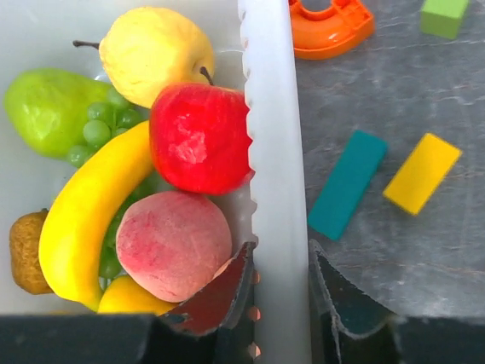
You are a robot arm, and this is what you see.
- Would pulling the banana toward the red fruit near x=199, y=130 mean dragging it to the right in the image?
A) no B) yes
- B) yes
- Suppose the red fruit near x=199, y=130 stays put and the banana is blown toward it. Would the banana drift to the right in the photo?
A) no B) yes
- B) yes
- A card covers exactly one half of the image, left or right. Which half must it be if the small bumpy green fruit near x=50, y=94 is showing?
A) left B) right
- B) right
